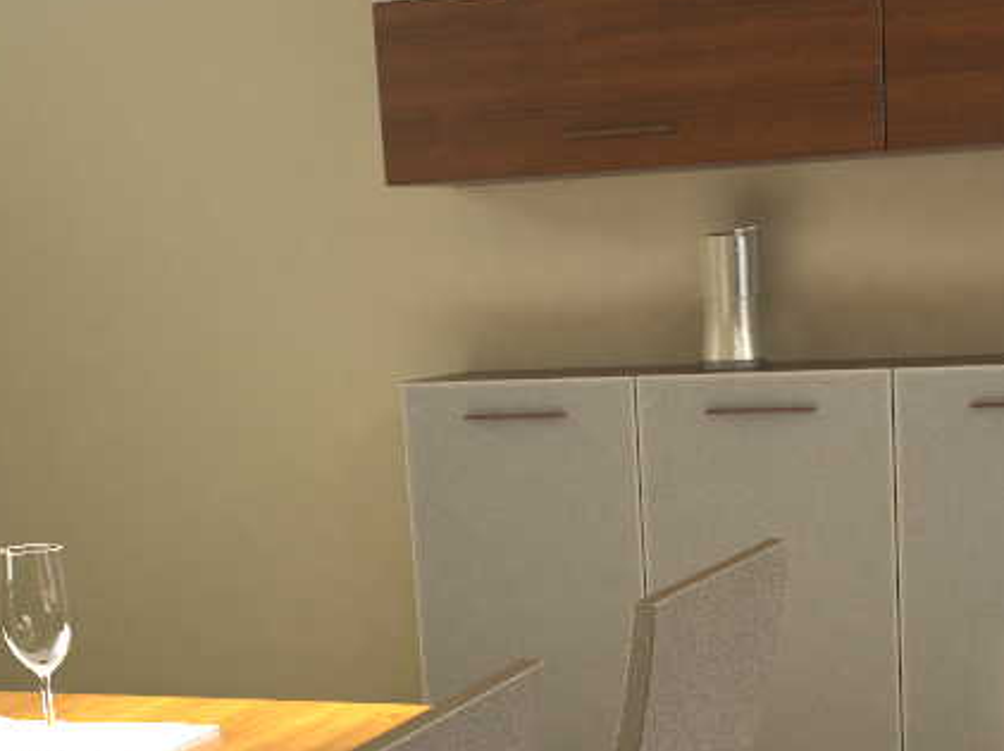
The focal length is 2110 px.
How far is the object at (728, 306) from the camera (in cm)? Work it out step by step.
Opposite edges: (729, 229), (733, 367)
True size ≈ 30.6 cm
Apparent size = √((733 - 729)² + (367 - 229)²) = 138 px
Depth = focal length · true size / apparent size = 2110 · 30.6 / 138 = 467.9 cm
